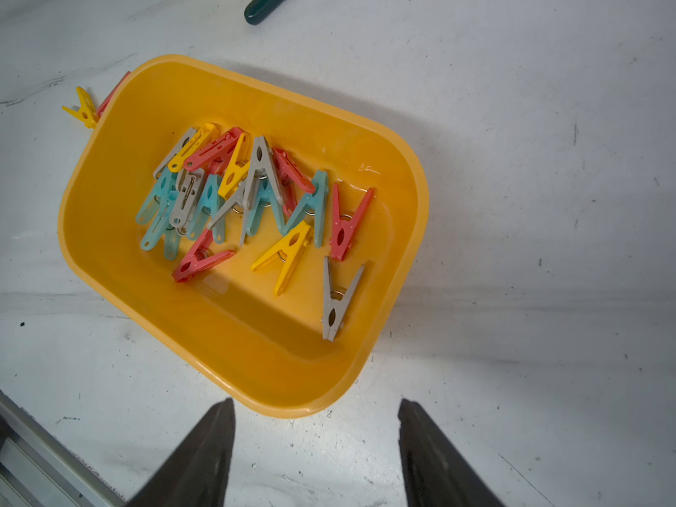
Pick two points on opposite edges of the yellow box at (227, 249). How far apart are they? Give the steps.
Actual span ≈ 16.6 cm
Endpoints: (178, 354), (301, 95)
Span in the image = √((301 - 178)² + (354 - 95)²) = 287 px
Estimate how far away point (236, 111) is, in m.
0.233
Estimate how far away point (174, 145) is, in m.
0.274
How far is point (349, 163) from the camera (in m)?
0.216
